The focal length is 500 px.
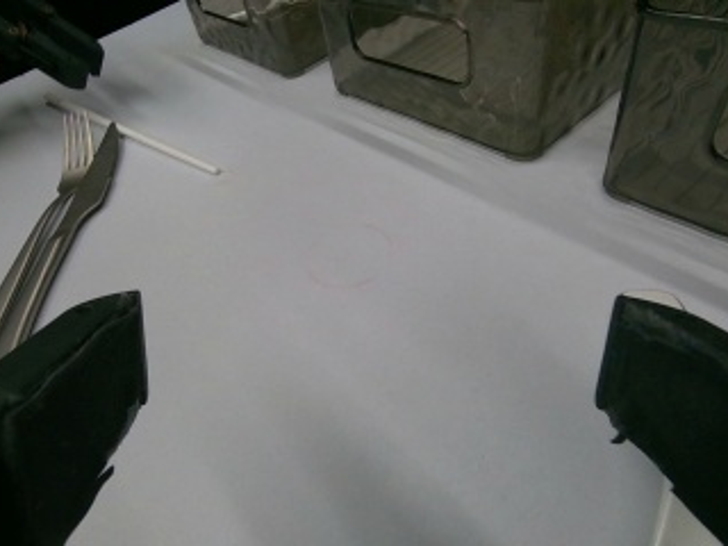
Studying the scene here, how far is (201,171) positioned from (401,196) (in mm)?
129

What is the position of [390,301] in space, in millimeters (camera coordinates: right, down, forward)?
(10, 11, 202)

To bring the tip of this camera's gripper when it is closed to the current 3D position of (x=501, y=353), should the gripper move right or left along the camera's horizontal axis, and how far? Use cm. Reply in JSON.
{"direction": "right", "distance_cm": 4.9}

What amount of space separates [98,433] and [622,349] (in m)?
0.084

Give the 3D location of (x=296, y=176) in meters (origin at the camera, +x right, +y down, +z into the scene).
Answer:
(-0.037, -0.053, 0.271)

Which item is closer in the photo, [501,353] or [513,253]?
[501,353]

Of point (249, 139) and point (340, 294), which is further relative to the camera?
point (249, 139)

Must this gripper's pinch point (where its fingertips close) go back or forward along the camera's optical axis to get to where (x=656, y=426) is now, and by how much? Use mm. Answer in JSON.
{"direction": "back", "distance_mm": 31}

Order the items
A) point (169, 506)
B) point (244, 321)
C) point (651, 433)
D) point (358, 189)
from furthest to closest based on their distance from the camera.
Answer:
point (358, 189), point (244, 321), point (169, 506), point (651, 433)

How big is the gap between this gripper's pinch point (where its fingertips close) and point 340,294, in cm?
9.6

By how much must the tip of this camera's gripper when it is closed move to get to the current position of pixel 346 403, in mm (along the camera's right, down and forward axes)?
(-5, 40, 62)

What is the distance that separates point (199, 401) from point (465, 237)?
129 mm

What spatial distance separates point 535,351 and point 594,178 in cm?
9.6

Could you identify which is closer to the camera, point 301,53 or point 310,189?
point 310,189

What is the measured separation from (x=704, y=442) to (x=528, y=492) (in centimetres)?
8.2

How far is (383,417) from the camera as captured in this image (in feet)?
0.555

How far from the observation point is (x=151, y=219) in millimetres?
269

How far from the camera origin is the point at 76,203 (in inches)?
11.35

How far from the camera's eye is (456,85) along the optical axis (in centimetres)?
24.5

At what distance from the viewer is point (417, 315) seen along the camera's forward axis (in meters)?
0.195

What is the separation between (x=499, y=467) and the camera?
153 millimetres

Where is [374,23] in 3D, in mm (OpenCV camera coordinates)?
(6, -145, 288)

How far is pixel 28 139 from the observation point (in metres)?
0.374

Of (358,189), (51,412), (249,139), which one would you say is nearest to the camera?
(51,412)

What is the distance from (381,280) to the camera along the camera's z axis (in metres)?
0.210

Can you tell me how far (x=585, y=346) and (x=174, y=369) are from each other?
0.509ft

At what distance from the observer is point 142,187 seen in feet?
0.964
